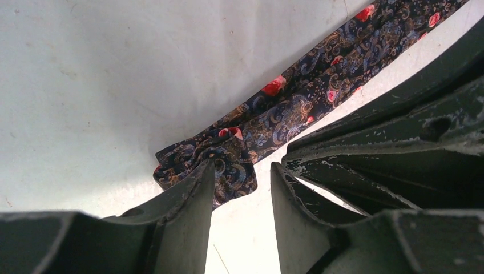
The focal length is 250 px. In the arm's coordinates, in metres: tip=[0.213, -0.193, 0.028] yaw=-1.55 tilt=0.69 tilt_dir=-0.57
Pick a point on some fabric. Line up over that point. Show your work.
Fabric: at (328, 75)
Going straight down, the gripper lands at: (239, 166)
Error right in the picture ~ 0.073 m
Error up in the picture ~ 0.050 m
Picture right, in the arm's axes = (cos(yaw), sin(yaw)) = (cos(-1.55), sin(-1.55)) = (0.021, -1.000)
Picture up, in the arm's axes = (-sin(yaw), cos(yaw)) = (1.000, 0.021)
Move = error right * picture right + error up * picture up = 0.073 * (0.021, -1.000) + 0.050 * (1.000, 0.021) = (0.052, -0.072) m
Goal = tip + move = (0.213, -0.193) + (0.052, -0.072) = (0.265, -0.265) m
Length of the move = sqrt(0.052**2 + (-0.072)**2) = 0.089 m
Already lined up (within 0.02 m)? 0.089 >= 0.02, so no
